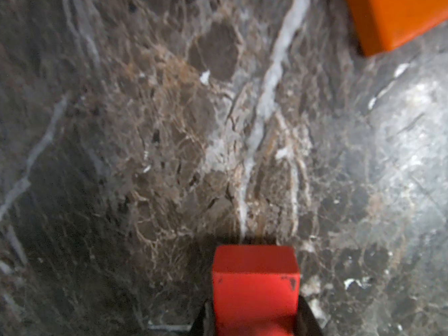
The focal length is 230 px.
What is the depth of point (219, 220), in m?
0.094
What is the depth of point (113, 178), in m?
0.091
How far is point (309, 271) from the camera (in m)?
0.099
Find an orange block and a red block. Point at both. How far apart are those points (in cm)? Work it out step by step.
Orange block: pixel (396, 12), depth ≈ 5.7 cm
Red block: pixel (256, 272), depth ≈ 7.4 cm
Difference in the image plane ≈ 7.7 cm
Depth difference = 7.4 - 5.7 = 1.7 cm
Straight-line distance = √(difference in the image plane² + depth difference²) = √(7.7² + 1.7²) = 7.9 cm
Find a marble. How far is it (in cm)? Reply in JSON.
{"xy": [383, 163], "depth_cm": 8.3}
